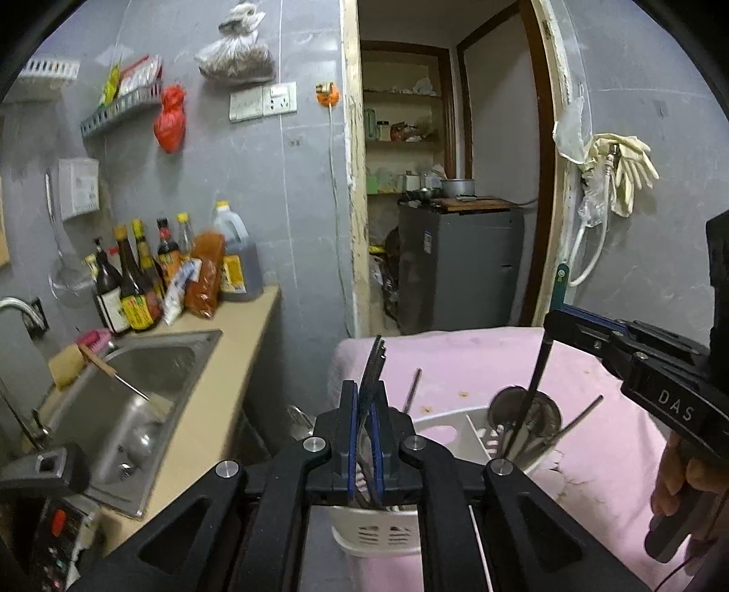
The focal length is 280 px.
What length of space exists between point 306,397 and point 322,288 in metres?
0.406

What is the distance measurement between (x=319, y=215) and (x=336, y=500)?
27.04 inches

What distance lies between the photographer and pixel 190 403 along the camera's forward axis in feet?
1.151

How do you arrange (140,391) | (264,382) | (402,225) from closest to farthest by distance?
(140,391), (264,382), (402,225)

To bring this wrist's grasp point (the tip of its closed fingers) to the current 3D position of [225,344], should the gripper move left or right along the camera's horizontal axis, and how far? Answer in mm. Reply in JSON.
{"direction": "left", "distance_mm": 258}

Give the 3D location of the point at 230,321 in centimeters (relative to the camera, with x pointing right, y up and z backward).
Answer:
(-28.5, -1.0, -57.1)

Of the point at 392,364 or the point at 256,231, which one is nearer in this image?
the point at 392,364

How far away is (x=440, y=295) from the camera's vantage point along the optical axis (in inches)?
47.70

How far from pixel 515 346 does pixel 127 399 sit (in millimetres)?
828

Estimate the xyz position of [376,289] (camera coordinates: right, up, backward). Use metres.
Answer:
(0.100, 0.170, -1.705)

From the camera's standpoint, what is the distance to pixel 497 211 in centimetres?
108.7

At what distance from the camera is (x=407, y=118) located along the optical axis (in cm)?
164.2

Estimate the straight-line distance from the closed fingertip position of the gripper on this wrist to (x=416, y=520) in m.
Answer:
0.095

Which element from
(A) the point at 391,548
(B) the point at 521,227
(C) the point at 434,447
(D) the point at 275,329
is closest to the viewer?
(C) the point at 434,447

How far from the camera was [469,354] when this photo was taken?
43.4 cm

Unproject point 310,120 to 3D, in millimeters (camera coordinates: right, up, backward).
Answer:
(-120, 475, -549)

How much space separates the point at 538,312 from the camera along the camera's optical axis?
3.067ft

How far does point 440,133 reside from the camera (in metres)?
1.657

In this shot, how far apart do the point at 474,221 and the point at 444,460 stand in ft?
3.911

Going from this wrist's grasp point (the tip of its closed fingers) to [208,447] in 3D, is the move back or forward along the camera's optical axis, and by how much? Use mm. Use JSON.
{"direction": "forward", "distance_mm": 156}

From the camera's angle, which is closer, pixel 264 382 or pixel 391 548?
pixel 391 548

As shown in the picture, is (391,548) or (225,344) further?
(225,344)

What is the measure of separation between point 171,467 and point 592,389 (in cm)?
63.0

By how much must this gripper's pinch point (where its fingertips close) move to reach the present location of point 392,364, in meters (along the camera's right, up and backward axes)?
(0.050, -0.037, -0.289)

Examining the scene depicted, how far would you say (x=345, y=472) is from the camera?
0.236ft

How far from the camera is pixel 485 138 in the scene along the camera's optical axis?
1.307 m

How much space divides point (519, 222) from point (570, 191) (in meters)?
0.443
